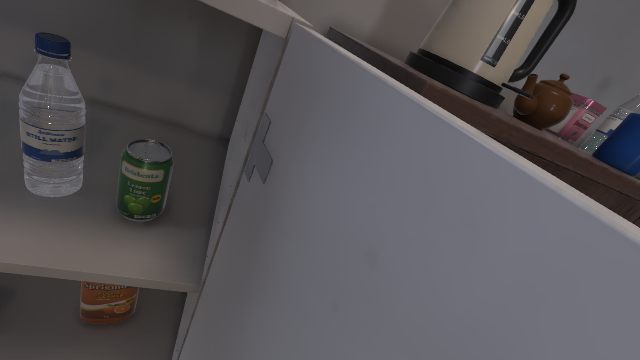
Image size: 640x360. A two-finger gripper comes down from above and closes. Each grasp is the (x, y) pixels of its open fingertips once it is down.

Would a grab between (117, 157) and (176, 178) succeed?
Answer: Yes

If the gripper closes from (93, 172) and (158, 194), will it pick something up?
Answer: No

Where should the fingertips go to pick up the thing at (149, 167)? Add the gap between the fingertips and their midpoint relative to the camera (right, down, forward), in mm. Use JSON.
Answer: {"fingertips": [[110, 162], [180, 172]], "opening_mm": 87, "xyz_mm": [-250, -17, 421]}

